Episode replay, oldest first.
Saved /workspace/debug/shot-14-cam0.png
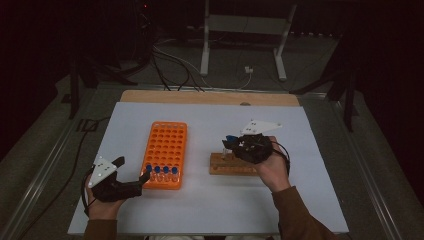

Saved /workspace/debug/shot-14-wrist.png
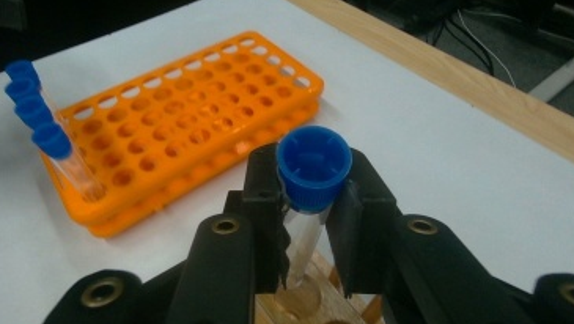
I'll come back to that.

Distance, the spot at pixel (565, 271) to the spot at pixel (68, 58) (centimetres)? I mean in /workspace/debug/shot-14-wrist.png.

approx 55.6cm

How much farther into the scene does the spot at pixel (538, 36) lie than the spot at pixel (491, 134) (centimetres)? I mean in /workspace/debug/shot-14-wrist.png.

127.5cm farther.

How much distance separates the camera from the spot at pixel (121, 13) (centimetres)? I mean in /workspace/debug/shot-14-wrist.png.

Estimated at 109.5cm.

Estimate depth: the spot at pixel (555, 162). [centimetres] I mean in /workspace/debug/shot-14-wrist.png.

Its depth is about 33.7cm.

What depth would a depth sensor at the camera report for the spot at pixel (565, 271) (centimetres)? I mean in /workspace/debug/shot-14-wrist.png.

Looks like 27.1cm.

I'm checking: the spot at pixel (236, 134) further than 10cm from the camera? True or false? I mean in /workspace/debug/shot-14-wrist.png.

True.

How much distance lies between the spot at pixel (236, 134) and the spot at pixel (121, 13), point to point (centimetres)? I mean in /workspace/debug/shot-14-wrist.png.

Straight line: 106.5cm.

